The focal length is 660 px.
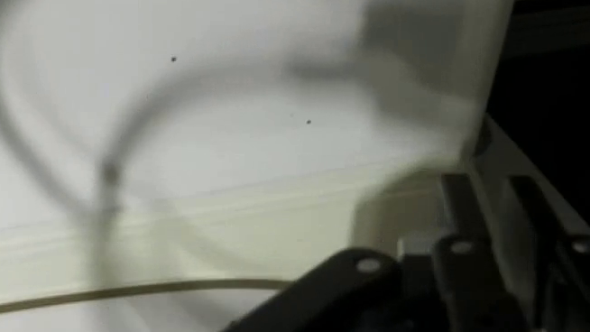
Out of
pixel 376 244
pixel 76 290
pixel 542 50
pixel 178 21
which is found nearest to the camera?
pixel 178 21

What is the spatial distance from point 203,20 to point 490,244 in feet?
0.41

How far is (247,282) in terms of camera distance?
0.790ft

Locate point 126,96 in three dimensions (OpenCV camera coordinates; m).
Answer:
(-0.053, -0.022, 0.221)

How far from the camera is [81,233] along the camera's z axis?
24.3 centimetres

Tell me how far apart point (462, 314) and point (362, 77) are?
15.6 centimetres

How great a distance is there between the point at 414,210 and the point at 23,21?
0.505ft

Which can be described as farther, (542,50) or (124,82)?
(542,50)

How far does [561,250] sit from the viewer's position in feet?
0.41

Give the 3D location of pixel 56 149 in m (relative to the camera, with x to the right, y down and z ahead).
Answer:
(-0.076, -0.006, 0.225)

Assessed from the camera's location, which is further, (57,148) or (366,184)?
(366,184)

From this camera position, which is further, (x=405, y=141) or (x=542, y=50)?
(x=542, y=50)

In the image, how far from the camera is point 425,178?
27.4 cm

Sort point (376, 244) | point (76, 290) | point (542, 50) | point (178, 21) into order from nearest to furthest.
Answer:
point (178, 21), point (76, 290), point (376, 244), point (542, 50)

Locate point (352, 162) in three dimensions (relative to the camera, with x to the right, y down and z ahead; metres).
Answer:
(0.024, -0.001, 0.267)

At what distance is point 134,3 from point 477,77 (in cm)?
13.4

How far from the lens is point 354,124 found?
255mm

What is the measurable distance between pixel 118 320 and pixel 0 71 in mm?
87

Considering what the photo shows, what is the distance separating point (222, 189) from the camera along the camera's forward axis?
25.6 cm

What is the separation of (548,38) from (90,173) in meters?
1.22

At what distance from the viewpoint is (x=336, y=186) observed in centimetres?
26.6

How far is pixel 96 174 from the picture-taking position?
0.773ft

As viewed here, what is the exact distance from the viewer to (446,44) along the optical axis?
0.802ft
